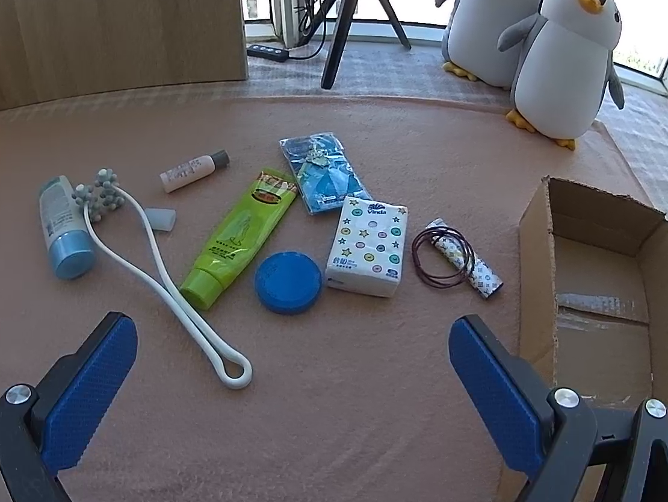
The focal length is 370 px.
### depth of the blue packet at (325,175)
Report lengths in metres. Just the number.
0.352

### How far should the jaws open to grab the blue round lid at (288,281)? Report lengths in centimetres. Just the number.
5.0

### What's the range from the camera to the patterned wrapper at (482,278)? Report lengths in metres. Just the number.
0.266

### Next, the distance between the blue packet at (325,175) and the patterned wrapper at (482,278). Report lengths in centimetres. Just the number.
17.2

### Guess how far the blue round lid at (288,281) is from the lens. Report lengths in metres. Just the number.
0.275

